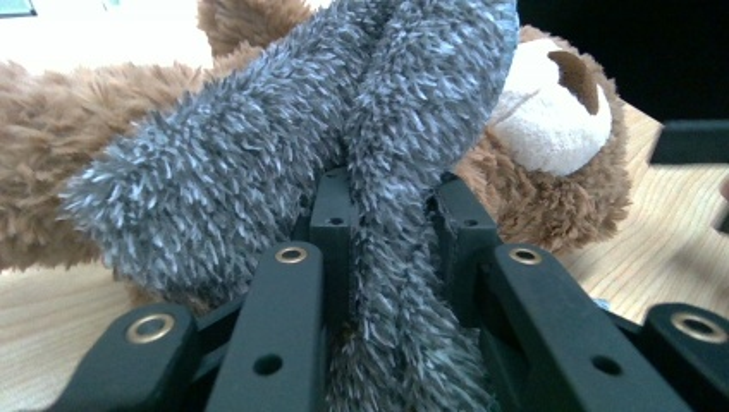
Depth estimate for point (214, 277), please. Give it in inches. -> Approx. 3.7 inches
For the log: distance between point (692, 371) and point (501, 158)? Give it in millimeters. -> Approx. 115 millimeters
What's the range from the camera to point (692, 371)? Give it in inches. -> Approx. 2.0 inches
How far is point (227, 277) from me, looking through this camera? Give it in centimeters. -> Approx. 9.4 centimeters
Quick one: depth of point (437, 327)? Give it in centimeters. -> Approx. 8.0 centimeters
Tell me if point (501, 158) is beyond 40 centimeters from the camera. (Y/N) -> N
